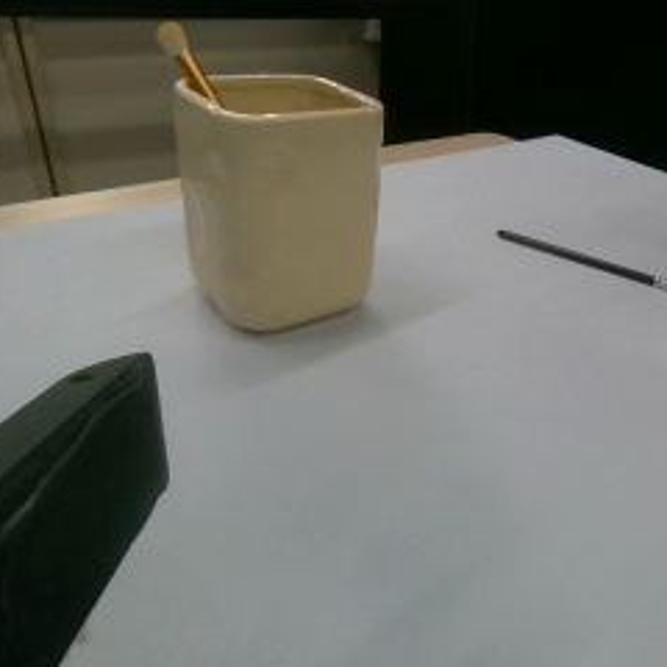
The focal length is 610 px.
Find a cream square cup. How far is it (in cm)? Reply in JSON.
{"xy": [279, 151], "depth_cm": 25.4}
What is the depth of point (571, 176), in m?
0.574
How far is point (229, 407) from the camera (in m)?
0.262
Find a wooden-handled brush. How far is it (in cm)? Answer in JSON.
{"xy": [173, 40], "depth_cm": 27.8}
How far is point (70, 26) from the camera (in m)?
1.247
